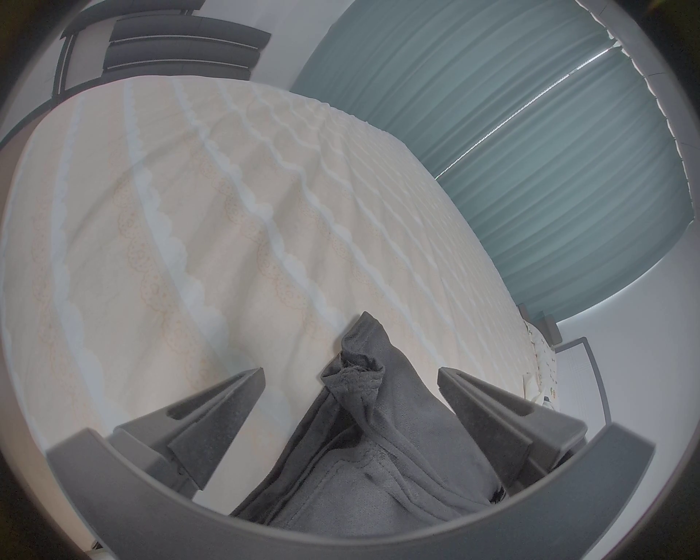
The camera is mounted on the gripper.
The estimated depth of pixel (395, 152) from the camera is 24 inches.
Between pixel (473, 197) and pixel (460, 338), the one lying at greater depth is pixel (473, 197).
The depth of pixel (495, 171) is 39 inches.
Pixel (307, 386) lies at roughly 4 inches from the camera.
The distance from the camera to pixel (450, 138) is 41 inches.
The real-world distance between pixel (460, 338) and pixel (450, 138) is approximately 56 inches.
